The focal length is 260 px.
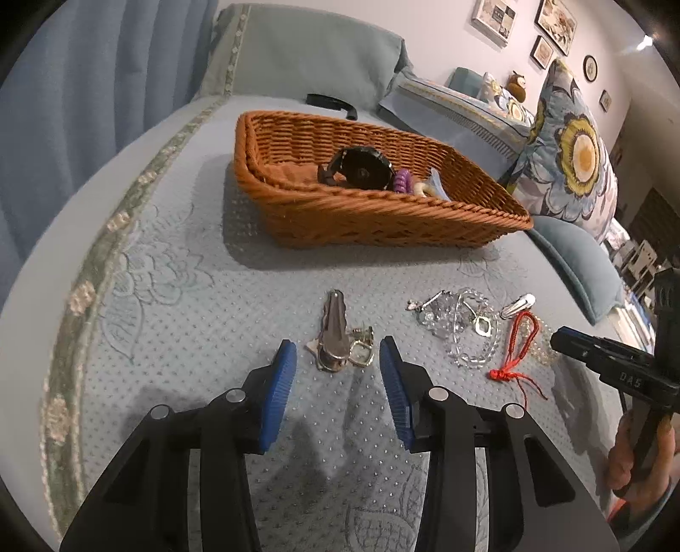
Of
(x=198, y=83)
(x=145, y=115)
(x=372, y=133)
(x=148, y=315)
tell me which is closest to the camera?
(x=148, y=315)

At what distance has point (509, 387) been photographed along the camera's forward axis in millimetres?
145

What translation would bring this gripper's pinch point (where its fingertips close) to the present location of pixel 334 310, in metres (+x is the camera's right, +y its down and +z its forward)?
(-0.003, -0.018, 0.023)

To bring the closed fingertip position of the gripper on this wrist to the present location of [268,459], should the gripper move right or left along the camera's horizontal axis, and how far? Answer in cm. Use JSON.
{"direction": "left", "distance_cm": 3.1}

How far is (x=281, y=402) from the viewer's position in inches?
3.39

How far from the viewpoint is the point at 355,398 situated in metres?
0.122

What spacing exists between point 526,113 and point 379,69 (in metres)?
0.903

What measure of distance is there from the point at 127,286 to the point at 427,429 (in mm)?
179

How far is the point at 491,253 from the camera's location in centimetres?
26.9

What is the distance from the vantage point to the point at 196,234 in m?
0.173

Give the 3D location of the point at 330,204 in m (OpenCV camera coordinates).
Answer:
(-0.004, -0.039, 0.130)

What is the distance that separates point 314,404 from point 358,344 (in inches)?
1.74

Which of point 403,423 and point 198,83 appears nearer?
point 403,423

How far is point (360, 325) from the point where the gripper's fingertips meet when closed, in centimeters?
2.9

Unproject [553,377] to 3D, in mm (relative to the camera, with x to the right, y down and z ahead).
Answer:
(187, 84, 160)

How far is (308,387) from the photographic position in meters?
0.121

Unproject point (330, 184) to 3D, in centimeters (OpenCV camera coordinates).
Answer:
(-0.7, -7.3, 18.9)

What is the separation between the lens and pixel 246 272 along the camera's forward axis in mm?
161

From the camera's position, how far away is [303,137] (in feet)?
0.846

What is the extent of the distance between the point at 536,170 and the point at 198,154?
576 millimetres

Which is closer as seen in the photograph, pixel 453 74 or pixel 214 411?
pixel 214 411

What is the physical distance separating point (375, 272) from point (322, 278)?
41 millimetres

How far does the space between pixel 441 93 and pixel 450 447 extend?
37.76 inches

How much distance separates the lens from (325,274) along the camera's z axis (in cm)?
17.7

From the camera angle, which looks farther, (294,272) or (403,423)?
(294,272)

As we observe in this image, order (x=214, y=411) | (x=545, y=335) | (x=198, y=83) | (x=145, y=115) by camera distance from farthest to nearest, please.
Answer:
1. (x=198, y=83)
2. (x=145, y=115)
3. (x=545, y=335)
4. (x=214, y=411)

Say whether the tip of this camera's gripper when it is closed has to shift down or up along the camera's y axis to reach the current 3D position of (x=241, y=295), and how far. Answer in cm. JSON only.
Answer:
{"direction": "up", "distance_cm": 2.6}
